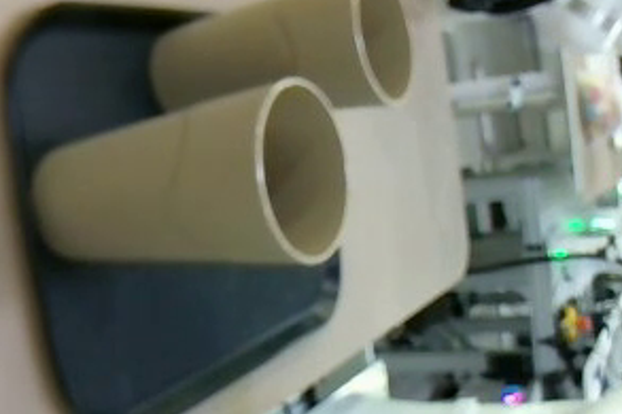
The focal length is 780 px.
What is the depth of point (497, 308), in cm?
276.5
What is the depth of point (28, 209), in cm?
39.5
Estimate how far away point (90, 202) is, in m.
0.38
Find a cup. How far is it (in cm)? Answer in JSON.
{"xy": [230, 179], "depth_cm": 32.3}
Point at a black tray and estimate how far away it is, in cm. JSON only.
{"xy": [149, 338], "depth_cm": 48.7}
